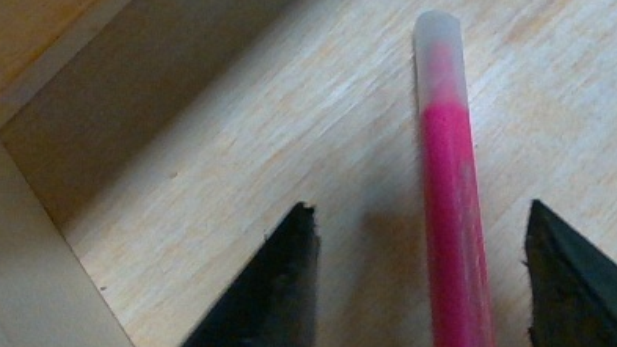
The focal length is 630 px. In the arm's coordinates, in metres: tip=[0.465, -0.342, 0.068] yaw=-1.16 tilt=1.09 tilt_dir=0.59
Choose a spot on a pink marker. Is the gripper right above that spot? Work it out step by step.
Pink marker: pixel (457, 316)
Going straight down, the gripper lands at: (469, 324)
Error right in the picture ≈ -0.002 m
Error up in the picture ≈ 0.002 m
Picture right, in the arm's axes = (cos(yaw), sin(yaw)) = (cos(-1.16), sin(-1.16)) = (0.399, -0.917)
Picture up, in the arm's axes = (-sin(yaw), cos(yaw)) = (0.917, 0.399)
Move = error right * picture right + error up * picture up = -0.002 * (0.399, -0.917) + 0.002 * (0.917, 0.399) = (0.001, 0.003) m
Goal = tip + move = (0.465, -0.342) + (0.001, 0.003) = (0.466, -0.339) m
Length of the move = sqrt(0.001^2 + 0.003^2) = 0.003 m
Lined up (within 0.02 m)? 0.003 < 0.02, so yes
